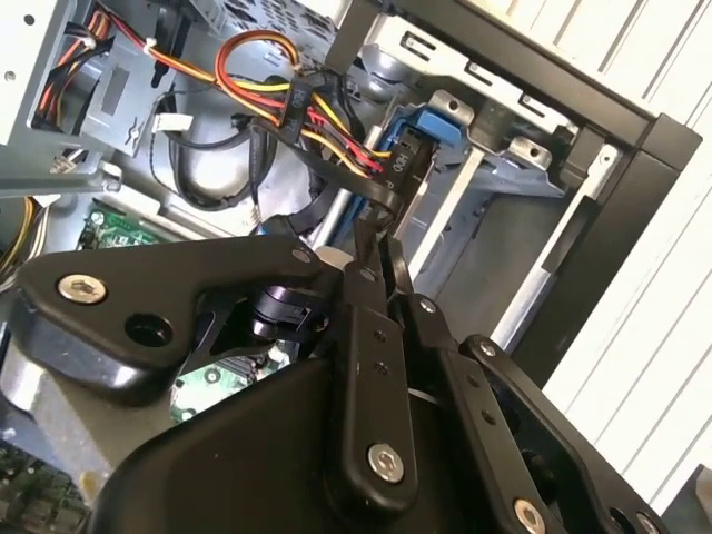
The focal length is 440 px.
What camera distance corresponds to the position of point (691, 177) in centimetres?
33.5

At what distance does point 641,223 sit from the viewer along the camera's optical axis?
159 millimetres

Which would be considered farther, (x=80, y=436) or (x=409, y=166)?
(x=409, y=166)

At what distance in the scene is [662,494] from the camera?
0.387 metres

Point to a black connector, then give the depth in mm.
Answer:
(403, 161), 165 mm

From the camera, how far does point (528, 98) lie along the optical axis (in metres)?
0.155

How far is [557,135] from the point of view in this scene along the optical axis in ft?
0.525

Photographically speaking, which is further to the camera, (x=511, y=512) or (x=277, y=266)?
(x=277, y=266)

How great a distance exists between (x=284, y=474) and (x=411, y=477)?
1.8 centimetres

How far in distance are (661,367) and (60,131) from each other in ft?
1.527

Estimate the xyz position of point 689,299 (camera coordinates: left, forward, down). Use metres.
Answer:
(-0.273, 0.355, 0.027)

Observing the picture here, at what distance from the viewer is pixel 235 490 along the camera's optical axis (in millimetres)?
57

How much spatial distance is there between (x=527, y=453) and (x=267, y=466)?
0.208ft

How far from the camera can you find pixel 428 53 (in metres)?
0.150

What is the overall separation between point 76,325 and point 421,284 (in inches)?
11.35

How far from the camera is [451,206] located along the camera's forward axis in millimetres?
175

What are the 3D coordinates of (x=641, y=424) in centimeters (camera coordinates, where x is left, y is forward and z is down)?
(-24.6, 37.4, 13.6)

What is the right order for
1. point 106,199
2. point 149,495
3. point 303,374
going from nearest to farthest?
point 149,495 → point 303,374 → point 106,199
